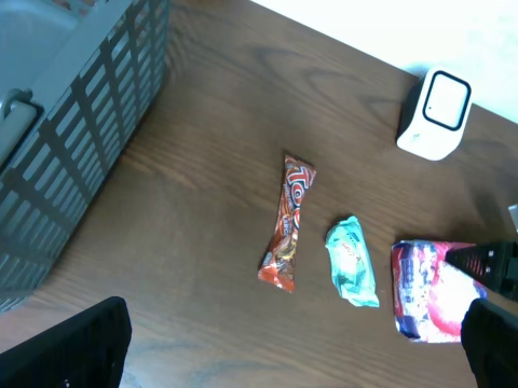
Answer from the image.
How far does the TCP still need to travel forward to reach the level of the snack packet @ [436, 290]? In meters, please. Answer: 0.28 meters
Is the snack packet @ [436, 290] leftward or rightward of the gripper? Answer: right
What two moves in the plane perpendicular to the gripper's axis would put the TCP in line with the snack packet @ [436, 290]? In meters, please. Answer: 0.19 meters right, 0.24 meters down
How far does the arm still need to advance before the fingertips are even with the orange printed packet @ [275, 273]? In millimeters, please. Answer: 291 millimeters
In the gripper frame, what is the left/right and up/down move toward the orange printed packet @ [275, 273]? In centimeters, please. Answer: 2 centimeters left, 22 centimeters down
